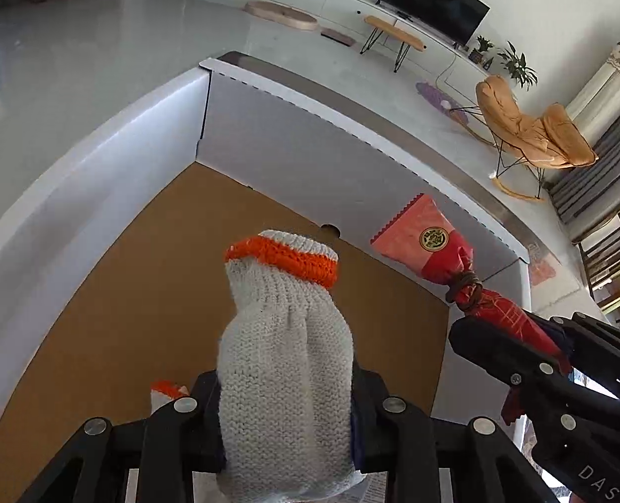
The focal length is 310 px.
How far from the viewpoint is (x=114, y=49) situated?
1.353 metres

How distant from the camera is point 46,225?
0.137 m

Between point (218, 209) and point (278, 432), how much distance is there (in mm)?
237

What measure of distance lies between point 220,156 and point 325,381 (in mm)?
261

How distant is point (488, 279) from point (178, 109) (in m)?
0.325

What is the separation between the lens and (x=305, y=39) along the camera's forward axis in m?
2.054

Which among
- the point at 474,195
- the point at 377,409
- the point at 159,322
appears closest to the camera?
the point at 377,409

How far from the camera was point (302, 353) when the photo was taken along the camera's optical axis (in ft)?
0.280

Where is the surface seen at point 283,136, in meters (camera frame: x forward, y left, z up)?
(0.253, 0.021, 0.100)

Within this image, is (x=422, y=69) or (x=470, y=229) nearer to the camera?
(x=470, y=229)

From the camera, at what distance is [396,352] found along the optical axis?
0.266m

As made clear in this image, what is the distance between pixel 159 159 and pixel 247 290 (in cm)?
19.7

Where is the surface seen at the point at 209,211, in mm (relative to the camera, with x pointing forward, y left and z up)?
(272, 93, 38)

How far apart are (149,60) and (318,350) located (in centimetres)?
196.1

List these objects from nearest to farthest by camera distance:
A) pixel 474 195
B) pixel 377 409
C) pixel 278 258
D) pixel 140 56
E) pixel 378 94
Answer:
pixel 377 409
pixel 278 258
pixel 474 195
pixel 140 56
pixel 378 94

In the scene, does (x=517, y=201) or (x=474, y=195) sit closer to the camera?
(x=474, y=195)

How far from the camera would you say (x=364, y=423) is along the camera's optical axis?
0.239 ft

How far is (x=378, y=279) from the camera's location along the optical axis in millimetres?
300

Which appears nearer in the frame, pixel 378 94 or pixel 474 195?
pixel 474 195

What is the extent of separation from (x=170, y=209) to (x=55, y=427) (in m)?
0.213

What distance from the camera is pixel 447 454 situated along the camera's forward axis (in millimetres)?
63

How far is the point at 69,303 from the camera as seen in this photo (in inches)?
7.26

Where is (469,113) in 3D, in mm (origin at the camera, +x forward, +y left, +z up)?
(2132, -1359, 1170)
